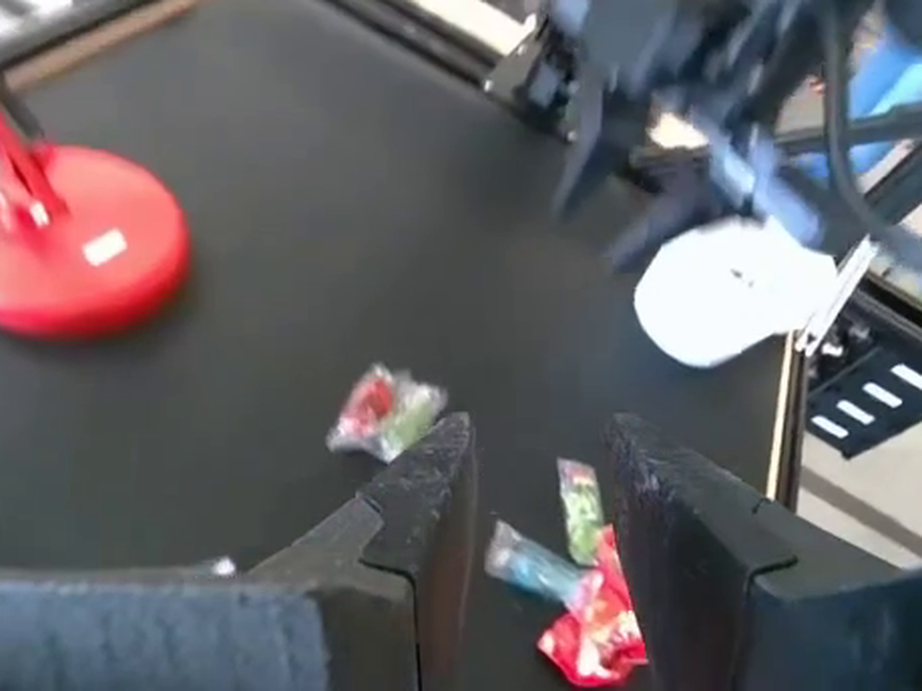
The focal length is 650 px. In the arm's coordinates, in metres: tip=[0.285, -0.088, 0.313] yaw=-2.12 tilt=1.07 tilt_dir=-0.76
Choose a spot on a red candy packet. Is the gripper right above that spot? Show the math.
Red candy packet: at (593, 643)
Spot straight below the gripper: below the picture
Error right in the picture: about 0.171 m
Error up in the picture: about 0.051 m
Picture right, in the arm's axes = (cos(yaw), sin(yaw)) = (cos(-2.12), sin(-2.12)) = (-0.522, -0.853)
Picture up, in the arm's axes = (-sin(yaw), cos(yaw)) = (0.853, -0.522)
Move = error right * picture right + error up * picture up = 0.171 * (-0.522, -0.853) + 0.051 * (0.853, -0.522) = (-0.046, -0.172) m
Goal = tip + move = (0.285, -0.088) + (-0.046, -0.172) = (0.239, -0.260) m
Length of the move = sqrt((-0.046)^2 + (-0.172)^2) = 0.178 m
Lined up (within 0.02 m)? 0.178 >= 0.02, so no
